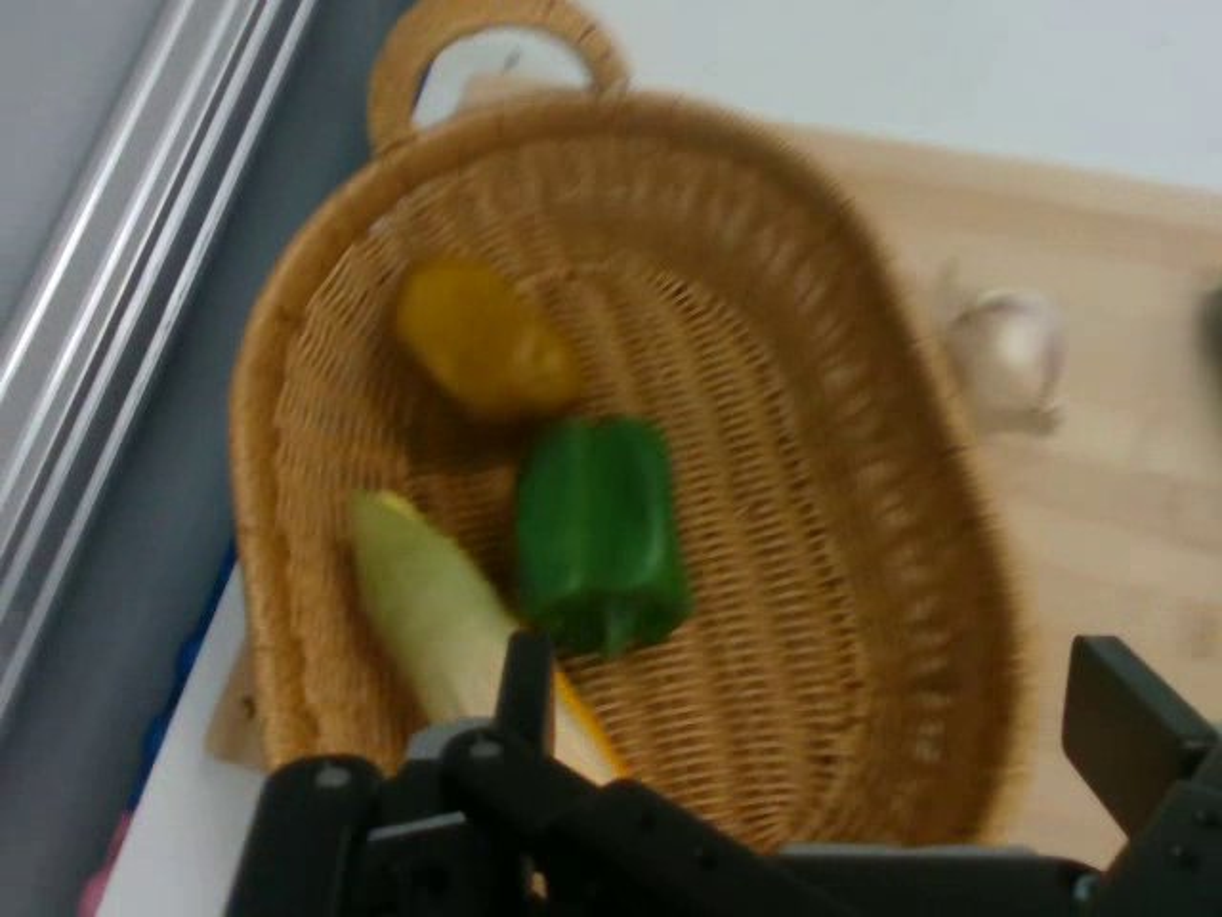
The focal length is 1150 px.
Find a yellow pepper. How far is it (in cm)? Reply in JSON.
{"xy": [484, 346], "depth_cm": 46.4}
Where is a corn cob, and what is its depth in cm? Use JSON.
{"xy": [428, 595], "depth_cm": 42.2}
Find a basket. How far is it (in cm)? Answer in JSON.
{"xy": [860, 575], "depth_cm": 45.5}
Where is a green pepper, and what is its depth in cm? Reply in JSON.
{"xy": [602, 535], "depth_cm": 41.6}
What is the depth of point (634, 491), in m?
0.420
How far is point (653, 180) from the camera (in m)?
0.502
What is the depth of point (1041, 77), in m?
0.544
